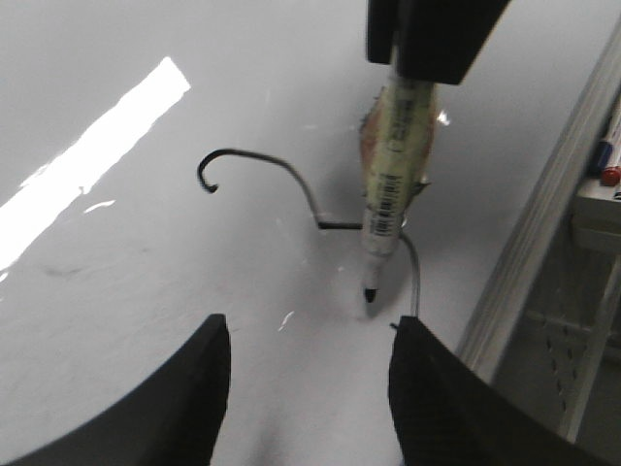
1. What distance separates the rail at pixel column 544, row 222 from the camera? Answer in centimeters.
23.8 cm
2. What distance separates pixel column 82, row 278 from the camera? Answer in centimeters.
16.9 cm
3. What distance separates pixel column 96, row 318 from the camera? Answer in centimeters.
16.5 cm
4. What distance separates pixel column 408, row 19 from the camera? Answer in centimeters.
12.5 cm
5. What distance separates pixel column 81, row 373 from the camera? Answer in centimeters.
15.8 cm
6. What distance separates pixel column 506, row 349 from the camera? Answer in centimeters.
20.2 cm
